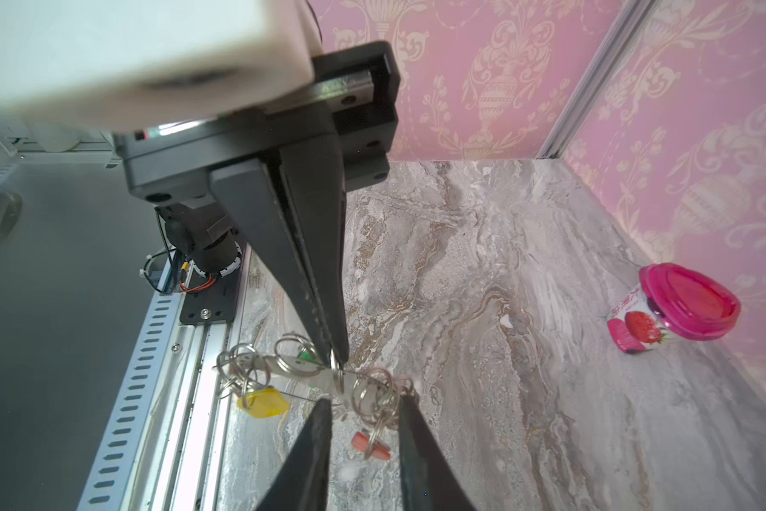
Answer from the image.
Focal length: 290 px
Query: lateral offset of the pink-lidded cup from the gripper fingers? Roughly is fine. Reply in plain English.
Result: The off-center distance of the pink-lidded cup from the gripper centerline is 377 mm right.
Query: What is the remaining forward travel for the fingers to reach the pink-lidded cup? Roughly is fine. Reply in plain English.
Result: For the fingertips to be even with the pink-lidded cup, the arm must advance 210 mm.
